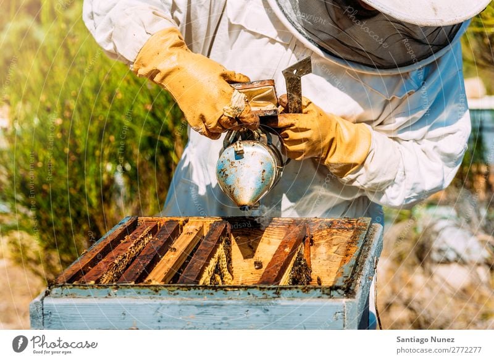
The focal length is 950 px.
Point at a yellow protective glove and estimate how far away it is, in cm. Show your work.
Pixel: (196, 84)
Edge pixels: (146, 42), (255, 128)
Apparent size = sqrt((255 - 146)^2 + (128 - 42)^2) = 139 px
Actual size ≈ 22.3 cm
Distance from the camera = focal length * actual size / apparent size = 950 * 22.3 / 139 = 152.4 cm
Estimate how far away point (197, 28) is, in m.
1.71
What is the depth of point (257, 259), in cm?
156.1
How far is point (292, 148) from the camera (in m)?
1.60
